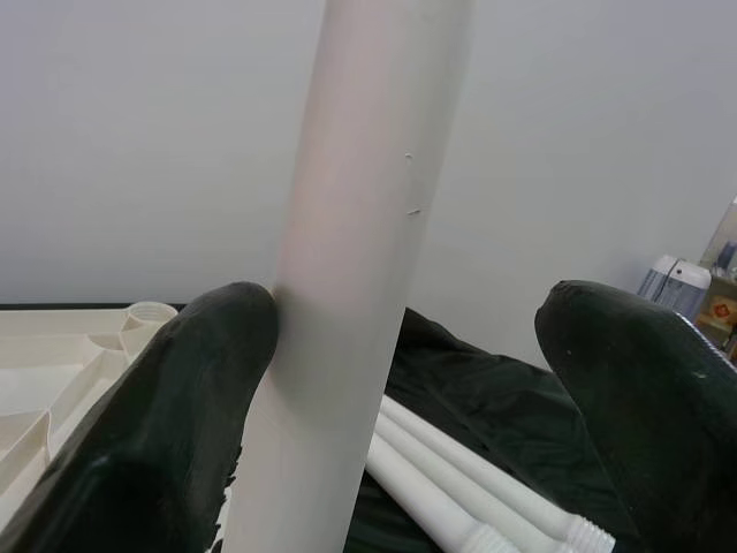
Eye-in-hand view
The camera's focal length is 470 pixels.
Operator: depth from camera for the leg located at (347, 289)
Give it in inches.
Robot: 3.8 inches
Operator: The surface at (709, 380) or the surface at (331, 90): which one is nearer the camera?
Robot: the surface at (709, 380)
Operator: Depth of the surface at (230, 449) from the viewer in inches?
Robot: 3.0 inches
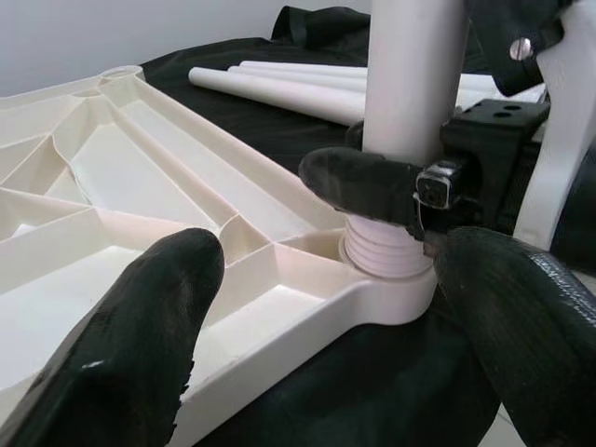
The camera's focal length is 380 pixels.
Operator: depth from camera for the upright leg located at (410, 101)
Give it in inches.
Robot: 5.4 inches
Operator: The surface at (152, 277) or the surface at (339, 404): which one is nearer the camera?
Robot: the surface at (152, 277)
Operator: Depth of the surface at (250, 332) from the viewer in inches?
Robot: 7.0 inches
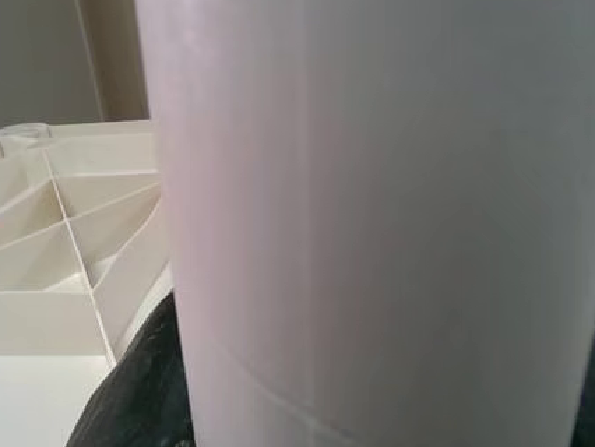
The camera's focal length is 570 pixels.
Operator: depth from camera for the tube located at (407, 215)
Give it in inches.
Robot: 1.8 inches
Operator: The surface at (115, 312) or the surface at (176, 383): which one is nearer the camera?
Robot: the surface at (176, 383)
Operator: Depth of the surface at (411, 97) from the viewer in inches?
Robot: 1.7 inches
